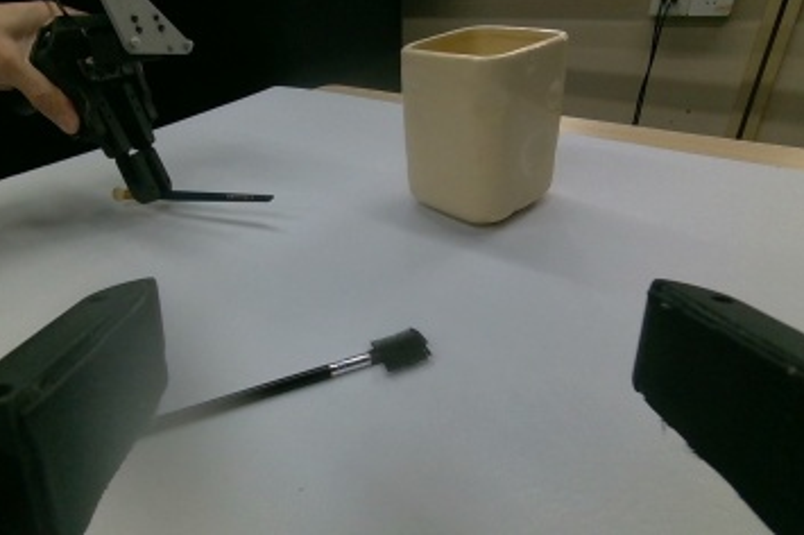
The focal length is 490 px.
the cup near (483, 71) how wide
Use centimetres. Tell me briefly. Probably around 9.6 cm.
What's the depth of the cup near (483, 71) in this frame? Use centimetres. Tell me briefly. About 26.8 cm.
